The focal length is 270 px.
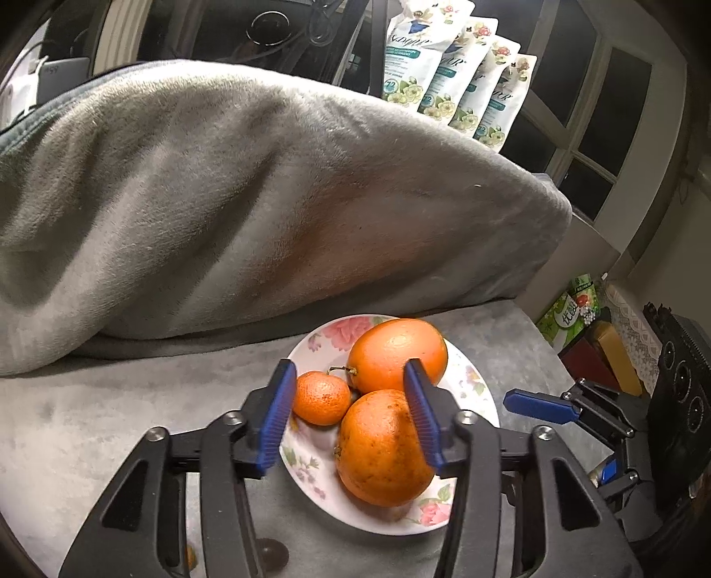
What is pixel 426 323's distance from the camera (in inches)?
7.78

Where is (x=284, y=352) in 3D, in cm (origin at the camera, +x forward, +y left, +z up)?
(21.8, 5.5, -4.8)

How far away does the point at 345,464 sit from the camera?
0.13 m

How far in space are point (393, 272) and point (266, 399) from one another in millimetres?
167

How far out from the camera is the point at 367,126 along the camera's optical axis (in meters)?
0.14

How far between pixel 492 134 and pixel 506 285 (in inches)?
10.39

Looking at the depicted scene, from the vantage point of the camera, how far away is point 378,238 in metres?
0.19

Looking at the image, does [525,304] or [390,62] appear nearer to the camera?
[390,62]

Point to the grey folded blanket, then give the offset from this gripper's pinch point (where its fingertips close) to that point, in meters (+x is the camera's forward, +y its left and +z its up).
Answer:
(267, 186), offset (0.003, 0.044, 0.093)

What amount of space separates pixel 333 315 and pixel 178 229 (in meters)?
0.15

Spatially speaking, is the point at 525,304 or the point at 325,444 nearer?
the point at 325,444

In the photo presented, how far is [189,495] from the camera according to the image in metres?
0.12

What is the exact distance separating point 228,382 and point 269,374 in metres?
0.03

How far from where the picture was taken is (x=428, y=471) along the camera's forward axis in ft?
0.37

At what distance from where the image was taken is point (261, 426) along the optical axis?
74 mm

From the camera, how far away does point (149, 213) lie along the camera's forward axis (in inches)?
4.29

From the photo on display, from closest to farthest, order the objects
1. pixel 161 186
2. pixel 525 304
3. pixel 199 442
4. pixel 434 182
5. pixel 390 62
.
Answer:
pixel 199 442 < pixel 161 186 < pixel 434 182 < pixel 390 62 < pixel 525 304

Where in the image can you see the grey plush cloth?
(89, 427)

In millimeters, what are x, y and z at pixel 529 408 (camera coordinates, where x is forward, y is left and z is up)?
(149, -126, -79)
